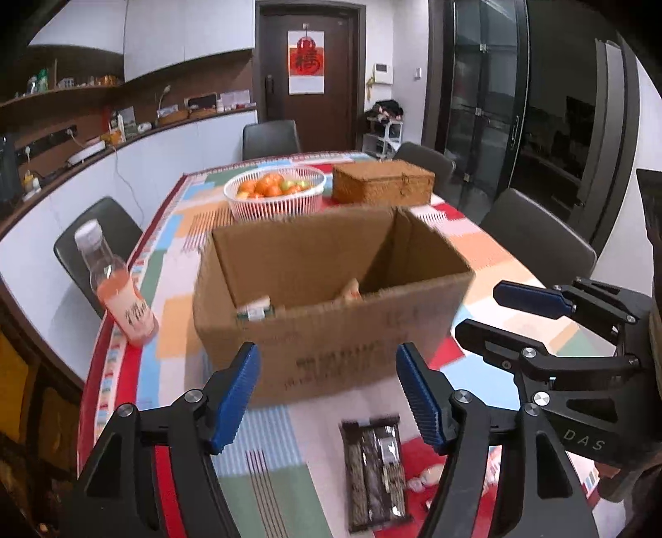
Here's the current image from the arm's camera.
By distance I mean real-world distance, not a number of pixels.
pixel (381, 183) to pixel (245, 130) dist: 1.334 m
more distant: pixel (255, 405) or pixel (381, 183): pixel (381, 183)
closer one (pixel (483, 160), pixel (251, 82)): pixel (483, 160)
